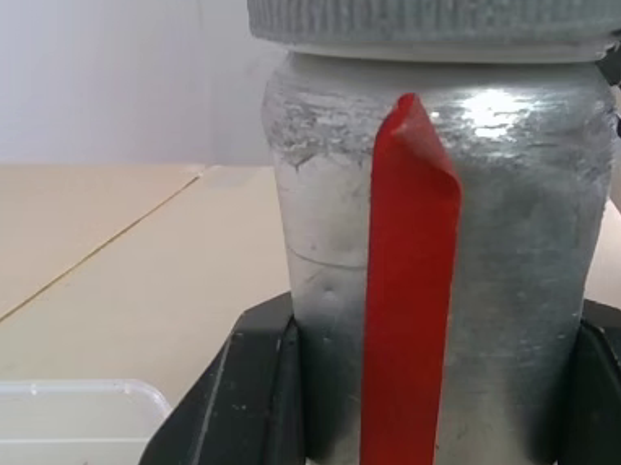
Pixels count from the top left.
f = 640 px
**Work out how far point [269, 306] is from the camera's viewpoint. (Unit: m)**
0.088 metres

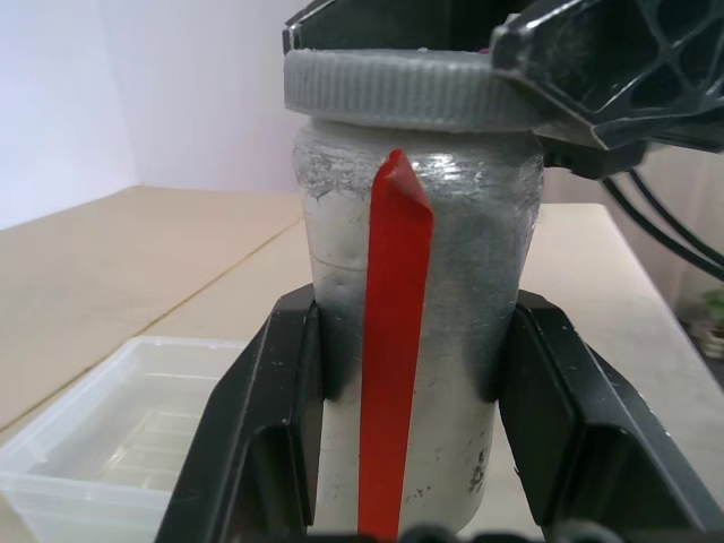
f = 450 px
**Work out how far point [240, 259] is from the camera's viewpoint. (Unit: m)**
0.509 metres

